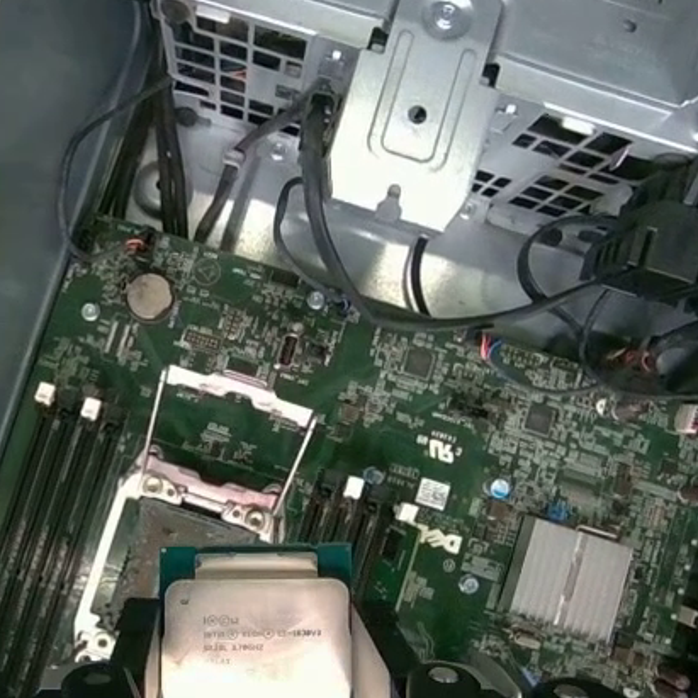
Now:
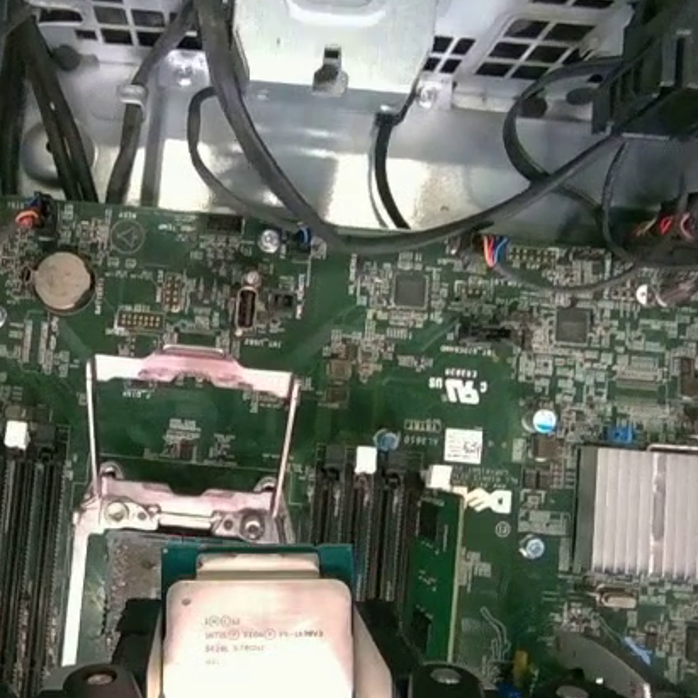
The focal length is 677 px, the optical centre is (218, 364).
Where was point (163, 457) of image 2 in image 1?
[197, 450]
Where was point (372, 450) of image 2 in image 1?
[360, 481]
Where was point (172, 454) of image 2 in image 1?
[205, 449]
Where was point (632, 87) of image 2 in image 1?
[612, 256]
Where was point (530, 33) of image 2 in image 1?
[554, 186]
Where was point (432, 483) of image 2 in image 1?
[400, 516]
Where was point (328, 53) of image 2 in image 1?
[391, 192]
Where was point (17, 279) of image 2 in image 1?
[114, 286]
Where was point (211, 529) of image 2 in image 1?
[222, 513]
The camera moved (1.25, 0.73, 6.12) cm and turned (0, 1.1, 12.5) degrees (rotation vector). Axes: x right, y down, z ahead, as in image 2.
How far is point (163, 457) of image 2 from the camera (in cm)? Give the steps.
In image 1: (197, 450)
Lens distortion: small
With the camera's turn undone = (197, 450) rotated by (0, -1.1, -12.5) degrees = (203, 454)
Shift in x = 203 − 163 = 40 px
Pixels from centre = 203 − 218 = -15 px
Depth = (focal length × move right − pixels from centre × move ahead) / shift = (677 × 1.25 − (-15) × 6.12) / 40 = (846.25 − (-91.8)) / 40 = 938.05 / 40 = 23.5 cm
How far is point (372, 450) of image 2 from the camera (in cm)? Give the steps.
In image 1: (360, 481)
Lens distortion: small
With the camera's turn undone = (360, 481) rotated by (0, -1.1, -12.5) degrees = (368, 449)
Shift in x = 368 − 372 = -4 px, too small to triangulate
Depth ≈ 21.7 cm
